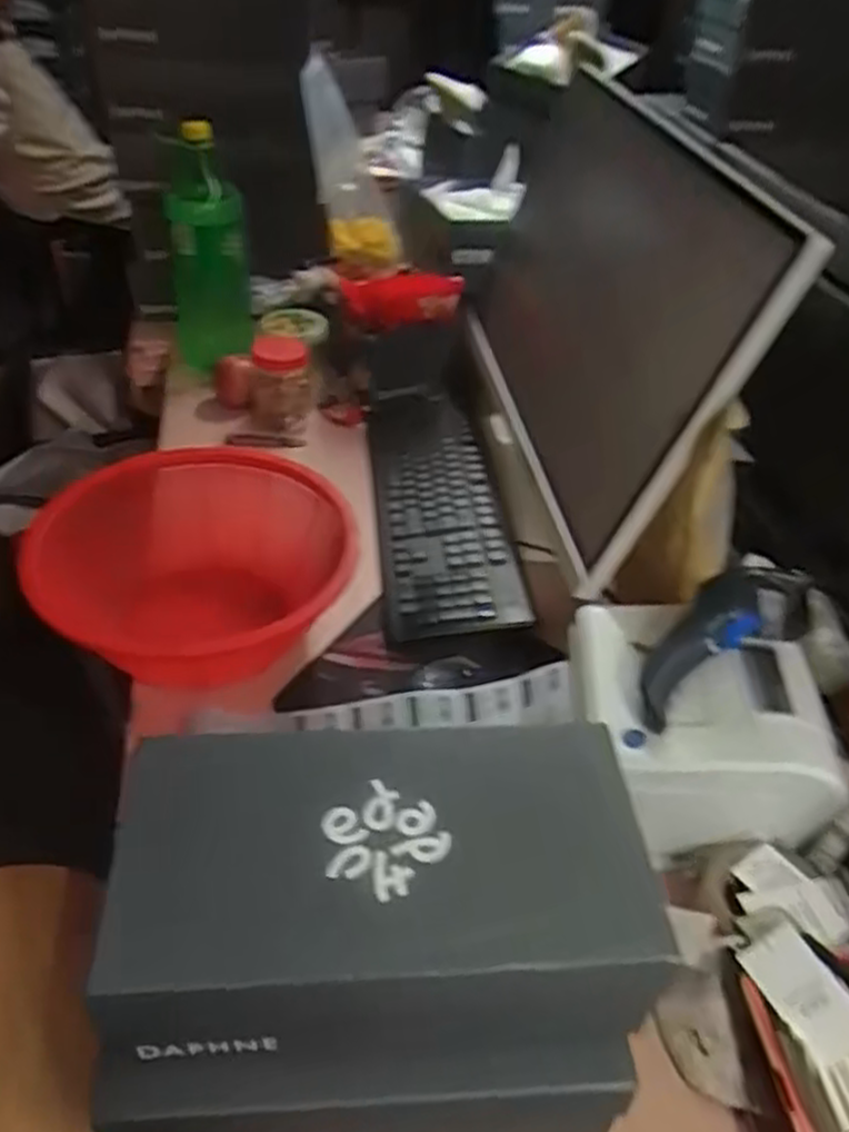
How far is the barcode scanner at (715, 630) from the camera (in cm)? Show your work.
Endpoints: (639, 690), (808, 577)
True span ≈ 15.9 cm
Span in pixels = √((808 − 639)² + (690 − 577)²) = 203 px
Focal length ≈ 870 px
Distance = focal length × true span ÷ span in pixels = 870 × 15.9 ÷ 203 = 68.1 cm
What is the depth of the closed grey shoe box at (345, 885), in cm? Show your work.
Endpoints: (92, 963), (677, 944)
True span ≈ 34.3 cm
Span in pixels = √((677 − 92)² + (963 − 944)²) = 585 px
Distance = focal length × true span ÷ span in pixels = 870 × 34.3 ÷ 585 = 51.0 cm
